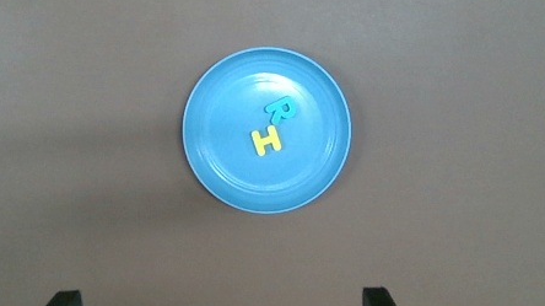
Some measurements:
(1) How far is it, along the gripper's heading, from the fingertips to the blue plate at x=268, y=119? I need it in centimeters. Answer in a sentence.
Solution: The blue plate at x=268, y=119 lies ahead of the gripper tips, along the gripper axis, by 41.4 centimeters.
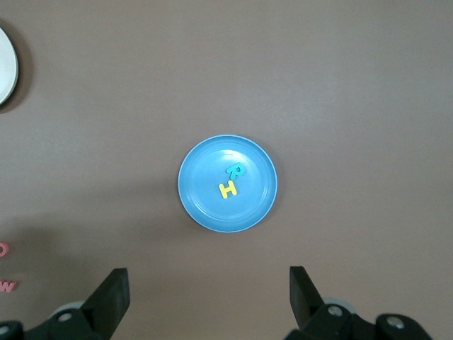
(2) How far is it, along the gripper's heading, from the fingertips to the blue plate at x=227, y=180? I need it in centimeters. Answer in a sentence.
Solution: The blue plate at x=227, y=180 lies ahead of the gripper tips, along the gripper axis, by 40.0 centimeters.
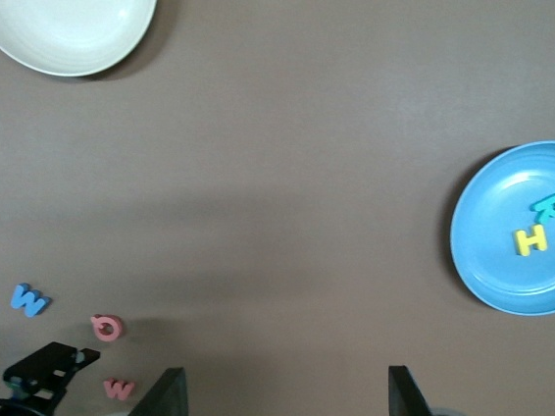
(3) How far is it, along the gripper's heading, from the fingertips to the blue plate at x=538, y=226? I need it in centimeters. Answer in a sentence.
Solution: The blue plate at x=538, y=226 lies ahead of the gripper tips, along the gripper axis, by 26.9 centimeters.
